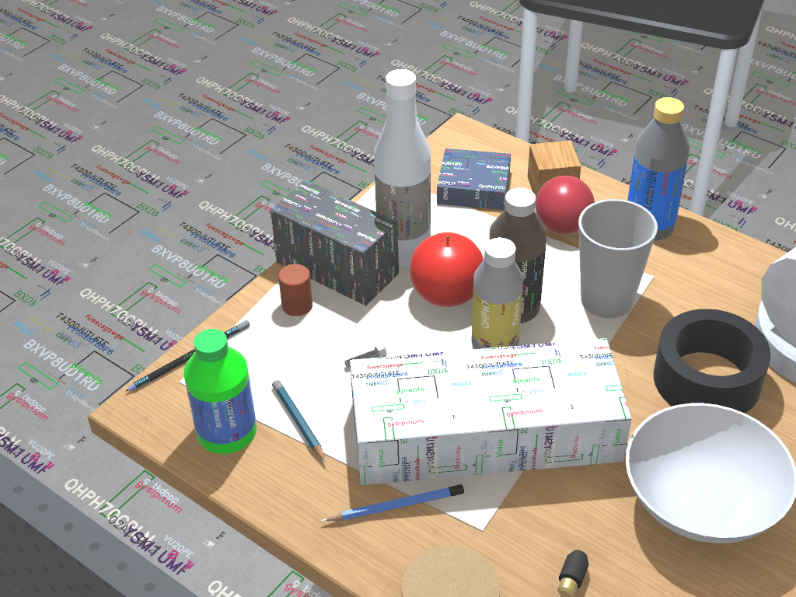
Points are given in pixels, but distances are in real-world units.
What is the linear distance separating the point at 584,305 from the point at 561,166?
0.188m

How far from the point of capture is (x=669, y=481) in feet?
3.703

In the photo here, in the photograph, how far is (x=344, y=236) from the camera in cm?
127.2

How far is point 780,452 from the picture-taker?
1102 mm

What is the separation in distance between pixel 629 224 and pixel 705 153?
1.171 meters

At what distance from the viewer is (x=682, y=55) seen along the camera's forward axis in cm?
296.0

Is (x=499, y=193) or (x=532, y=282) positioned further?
(x=499, y=193)

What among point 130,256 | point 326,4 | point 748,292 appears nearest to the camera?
point 748,292

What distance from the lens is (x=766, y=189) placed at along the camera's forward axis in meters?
2.588

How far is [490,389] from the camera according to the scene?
113.3 cm

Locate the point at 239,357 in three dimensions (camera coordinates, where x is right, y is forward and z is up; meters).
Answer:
(-0.147, 1.122, -0.055)

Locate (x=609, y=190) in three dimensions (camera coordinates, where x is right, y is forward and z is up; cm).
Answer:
(25.2, 144.2, 12.8)

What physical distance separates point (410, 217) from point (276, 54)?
1801mm

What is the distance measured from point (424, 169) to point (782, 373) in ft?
1.377

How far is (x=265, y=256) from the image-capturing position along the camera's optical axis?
2463 millimetres

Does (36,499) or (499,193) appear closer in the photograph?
(36,499)

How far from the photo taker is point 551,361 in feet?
3.795
